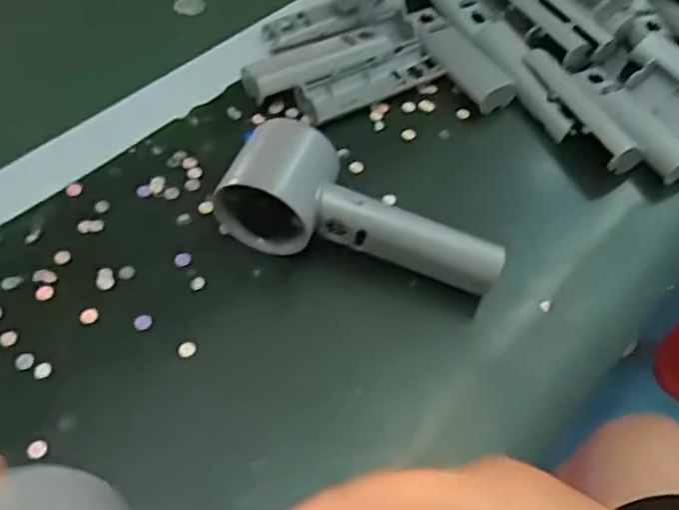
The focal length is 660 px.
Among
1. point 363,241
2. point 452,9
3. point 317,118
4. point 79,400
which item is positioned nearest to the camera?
point 79,400

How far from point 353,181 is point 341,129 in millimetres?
44

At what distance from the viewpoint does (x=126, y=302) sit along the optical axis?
0.358 meters

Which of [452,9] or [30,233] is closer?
[30,233]

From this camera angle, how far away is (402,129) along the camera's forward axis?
446mm

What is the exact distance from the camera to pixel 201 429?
315 mm

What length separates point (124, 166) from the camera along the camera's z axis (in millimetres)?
411

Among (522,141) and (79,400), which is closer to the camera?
(79,400)

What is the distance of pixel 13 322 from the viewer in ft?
1.137

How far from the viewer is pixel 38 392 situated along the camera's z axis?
12.83 inches

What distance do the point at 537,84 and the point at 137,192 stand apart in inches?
10.96

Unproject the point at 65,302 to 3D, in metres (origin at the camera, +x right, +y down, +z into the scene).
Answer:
(-0.148, 0.026, 0.355)

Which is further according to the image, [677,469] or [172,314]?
[677,469]

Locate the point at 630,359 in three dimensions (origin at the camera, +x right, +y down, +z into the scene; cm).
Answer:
(56.7, 20.3, 127.8)

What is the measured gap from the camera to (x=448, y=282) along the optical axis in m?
0.366

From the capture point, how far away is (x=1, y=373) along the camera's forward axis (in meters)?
0.330

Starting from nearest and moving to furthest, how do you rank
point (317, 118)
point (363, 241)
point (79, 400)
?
point (79, 400)
point (363, 241)
point (317, 118)

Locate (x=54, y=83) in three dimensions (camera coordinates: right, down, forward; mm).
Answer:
(-356, -214, 819)

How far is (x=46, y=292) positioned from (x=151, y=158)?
0.109m

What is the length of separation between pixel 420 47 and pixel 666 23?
20.7 cm

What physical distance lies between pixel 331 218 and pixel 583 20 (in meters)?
0.267

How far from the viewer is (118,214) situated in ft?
1.279

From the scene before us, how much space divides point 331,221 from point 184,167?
115 mm
